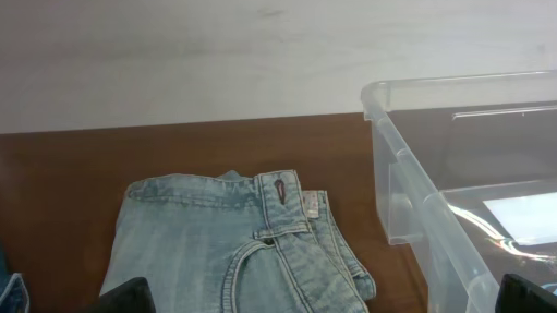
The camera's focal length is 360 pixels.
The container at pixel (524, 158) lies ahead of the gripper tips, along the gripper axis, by 29.5 centimetres.
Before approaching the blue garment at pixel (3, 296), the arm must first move 23.4 centimetres left and 12.1 centimetres down.
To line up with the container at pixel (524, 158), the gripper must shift right.
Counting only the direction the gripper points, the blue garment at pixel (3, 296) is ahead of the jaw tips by 11.6 centimetres.
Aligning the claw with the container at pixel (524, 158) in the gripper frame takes 22.3 centimetres right and 9.2 centimetres down.
